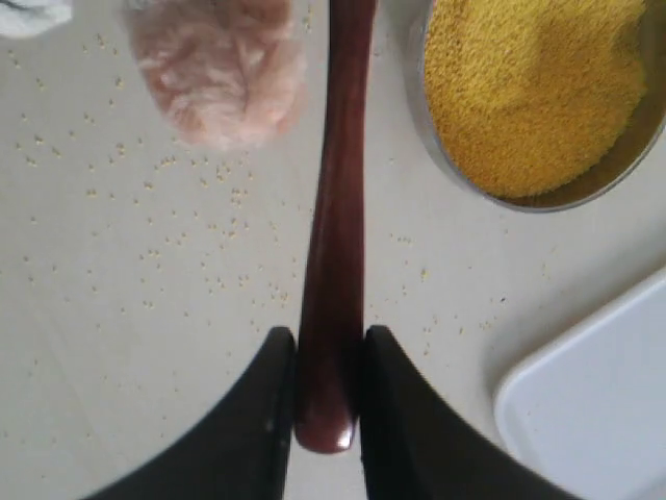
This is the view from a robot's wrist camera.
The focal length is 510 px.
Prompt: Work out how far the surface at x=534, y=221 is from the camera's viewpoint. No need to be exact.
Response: Depth: 0.33 m.

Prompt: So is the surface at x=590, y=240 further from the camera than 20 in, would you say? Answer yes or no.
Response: no

